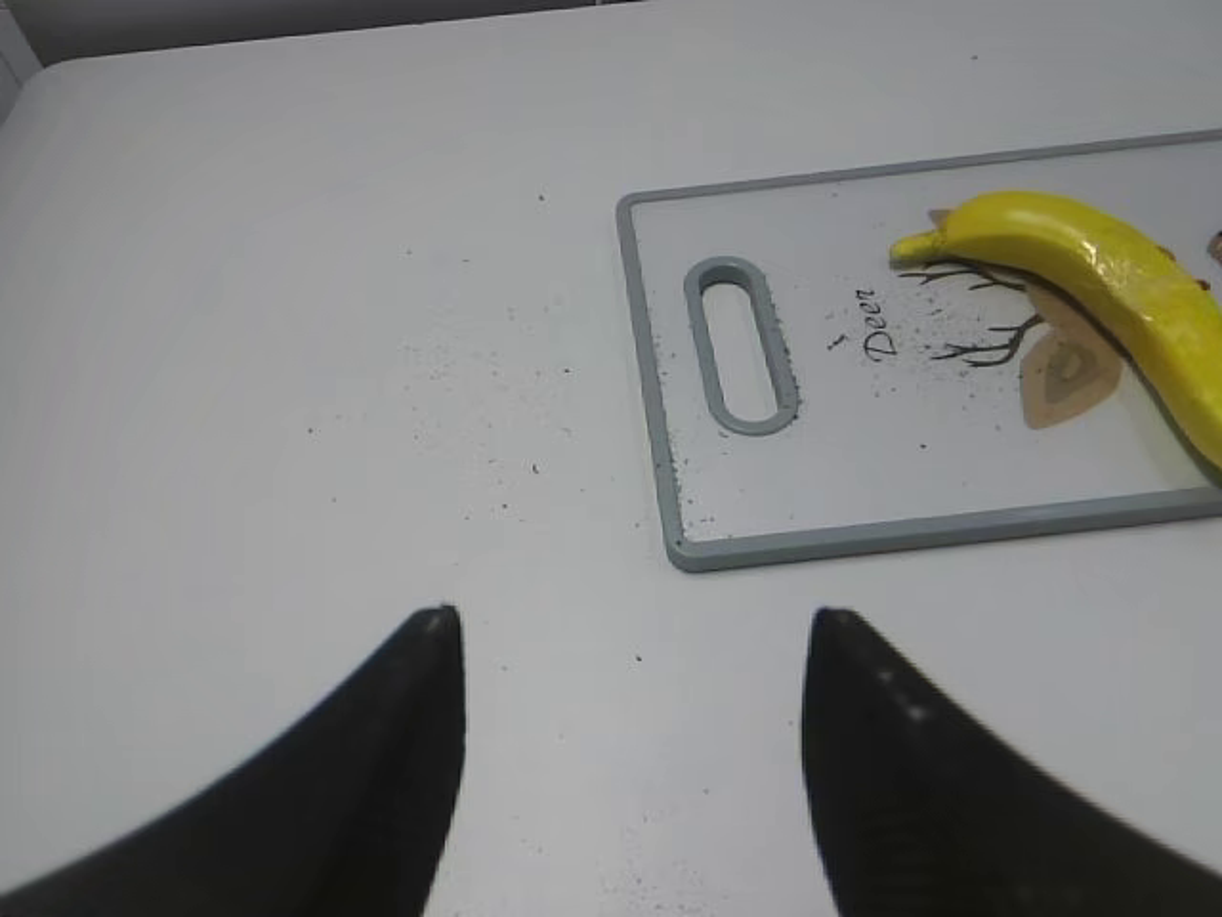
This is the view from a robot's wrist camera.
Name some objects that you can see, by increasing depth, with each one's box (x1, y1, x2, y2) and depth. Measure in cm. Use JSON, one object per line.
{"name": "yellow banana", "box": [890, 191, 1222, 468], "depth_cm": 39.0}
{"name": "white cutting board", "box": [619, 134, 1222, 569], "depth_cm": 39.4}

